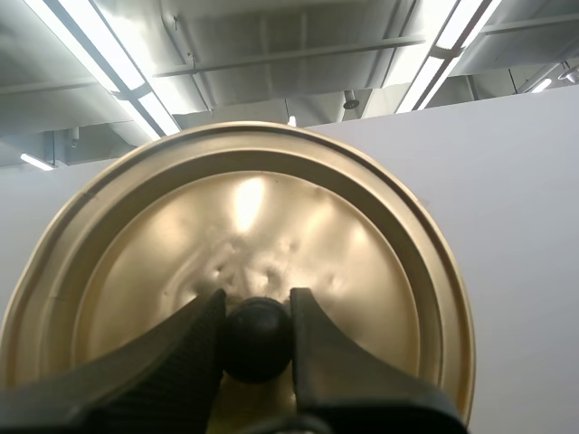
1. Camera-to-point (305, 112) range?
The camera is 1941 millimeters from point (305, 112).
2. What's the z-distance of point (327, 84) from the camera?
I'd estimate 1413 millimeters.
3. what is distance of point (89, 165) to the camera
431 millimeters, roughly.
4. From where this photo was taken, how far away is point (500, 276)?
Estimated at 404 millimeters.
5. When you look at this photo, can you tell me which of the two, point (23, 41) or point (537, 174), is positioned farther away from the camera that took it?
Point (23, 41) is more distant.
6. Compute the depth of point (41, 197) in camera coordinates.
The depth is 419 millimeters.
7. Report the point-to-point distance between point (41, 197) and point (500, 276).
About 551 millimeters.
